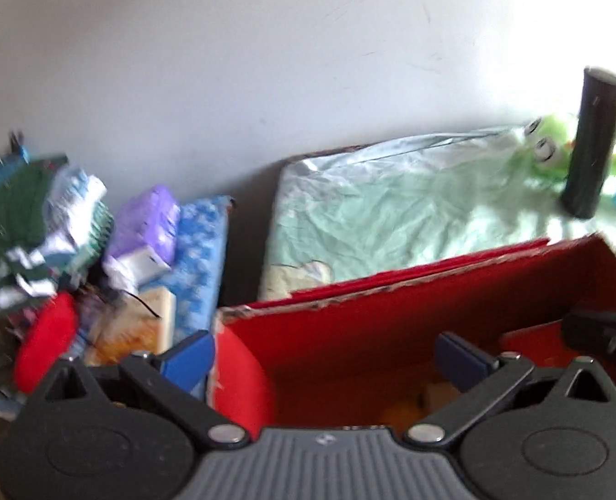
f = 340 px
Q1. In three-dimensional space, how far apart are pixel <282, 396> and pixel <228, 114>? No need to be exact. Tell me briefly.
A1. From pixel <282, 396> to pixel <228, 114> it is 47 centimeters.

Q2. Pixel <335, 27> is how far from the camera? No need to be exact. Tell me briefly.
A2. Pixel <335, 27> lies at roughly 44 centimeters from the camera.

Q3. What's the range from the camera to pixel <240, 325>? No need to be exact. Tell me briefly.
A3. The z-distance from the camera to pixel <240, 325> is 22 centimeters.

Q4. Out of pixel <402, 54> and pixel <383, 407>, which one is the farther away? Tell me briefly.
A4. Between pixel <402, 54> and pixel <383, 407>, the object deeper in the scene is pixel <402, 54>.

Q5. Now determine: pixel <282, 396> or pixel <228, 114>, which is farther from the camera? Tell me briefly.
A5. Between pixel <228, 114> and pixel <282, 396>, the one that lies farther from the camera is pixel <228, 114>.

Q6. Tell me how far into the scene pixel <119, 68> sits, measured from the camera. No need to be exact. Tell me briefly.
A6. Seen from the camera, pixel <119, 68> lies at a depth of 47 centimeters.

